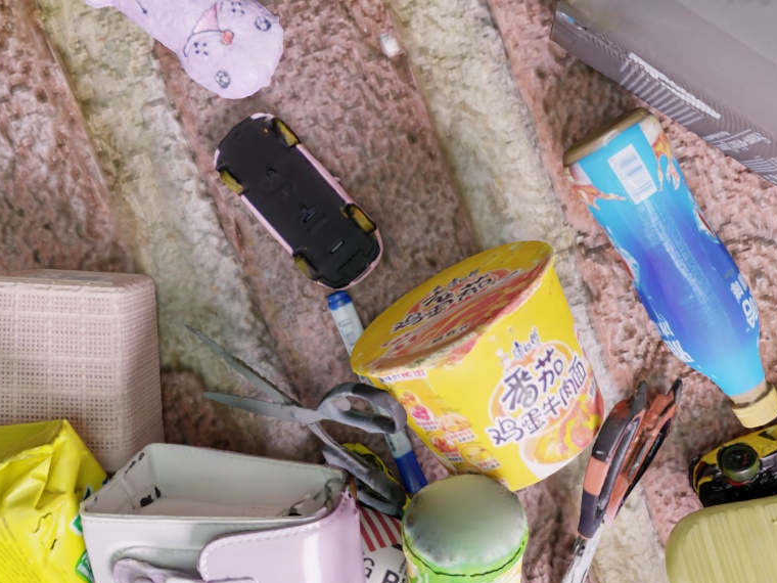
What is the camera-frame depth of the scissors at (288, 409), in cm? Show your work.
Edges: (190, 327), (400, 516)
Physical size across the line of sight: about 17.5 cm
Apparent size = sqrt((400 - 190)^2 + (516 - 327)^2) = 283 px
Focal length: about 940 px
Depth = focal length * physical size / apparent size = 940 * 17.5 / 283 = 58.1 cm
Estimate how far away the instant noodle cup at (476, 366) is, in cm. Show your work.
Edges: (352, 369), (555, 268)
Physical size across the line of sight: about 13.9 cm
Apparent size = sqrt((555 - 352)^2 + (369 - 268)^2) = 227 px
Depth = focal length * physical size / apparent size = 940 * 13.9 / 227 = 57.6 cm
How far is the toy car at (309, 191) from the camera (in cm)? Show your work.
Edges: (232, 127), (364, 277)
Physical size across the line of sight: about 12.5 cm
Apparent size = sqrt((364 - 232)^2 + (277 - 127)^2) = 200 px
Depth = focal length * physical size / apparent size = 940 * 12.5 / 200 = 58.8 cm
